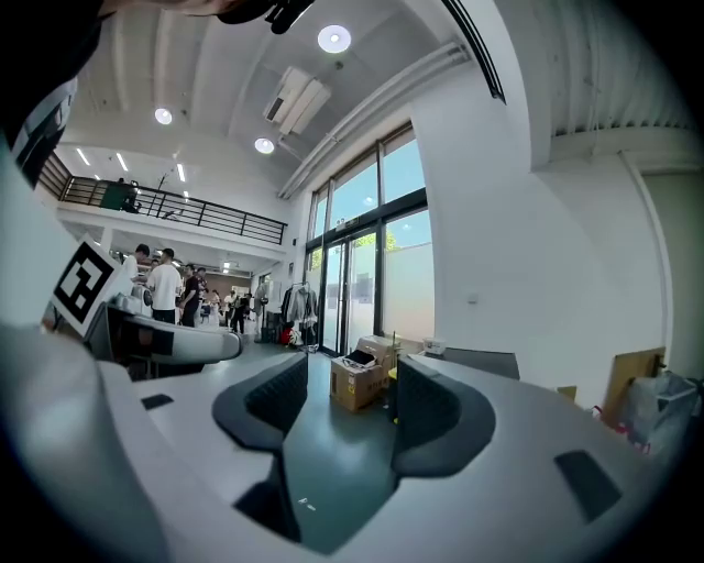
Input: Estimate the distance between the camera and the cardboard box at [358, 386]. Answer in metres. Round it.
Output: 1.4 metres.
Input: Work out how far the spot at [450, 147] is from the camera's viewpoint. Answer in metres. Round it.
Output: 1.5 metres.
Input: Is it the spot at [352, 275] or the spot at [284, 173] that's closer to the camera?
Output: The spot at [352, 275].
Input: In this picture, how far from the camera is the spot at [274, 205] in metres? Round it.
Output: 4.7 metres.
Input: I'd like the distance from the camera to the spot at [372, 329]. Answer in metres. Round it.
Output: 2.5 metres.
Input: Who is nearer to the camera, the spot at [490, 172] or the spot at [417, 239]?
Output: The spot at [490, 172].
